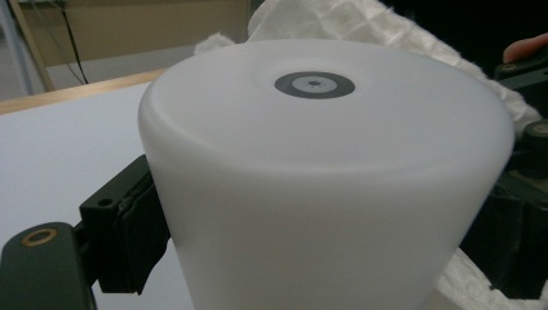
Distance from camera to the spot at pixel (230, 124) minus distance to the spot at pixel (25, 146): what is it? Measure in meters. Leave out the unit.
-0.20
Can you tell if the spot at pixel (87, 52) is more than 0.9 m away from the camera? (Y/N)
Y
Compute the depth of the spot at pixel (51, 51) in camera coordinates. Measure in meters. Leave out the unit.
1.25
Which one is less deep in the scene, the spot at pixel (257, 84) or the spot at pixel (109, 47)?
spot at pixel (257, 84)
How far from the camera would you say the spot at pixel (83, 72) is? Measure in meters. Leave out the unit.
1.35
